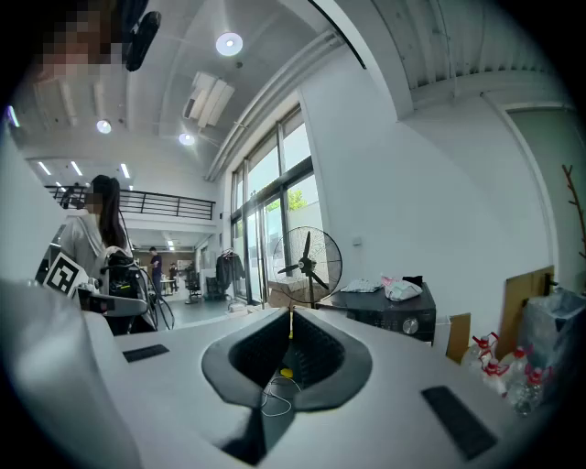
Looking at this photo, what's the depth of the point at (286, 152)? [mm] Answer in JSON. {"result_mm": 2795}
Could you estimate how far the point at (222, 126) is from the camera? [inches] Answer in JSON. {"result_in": 137.6}
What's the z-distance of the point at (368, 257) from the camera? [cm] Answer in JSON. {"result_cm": 123.7}
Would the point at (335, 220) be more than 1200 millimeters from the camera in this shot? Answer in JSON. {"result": true}
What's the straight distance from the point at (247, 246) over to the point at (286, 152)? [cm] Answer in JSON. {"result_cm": 250.9}
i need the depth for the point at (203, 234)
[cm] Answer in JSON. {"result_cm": 474.7}
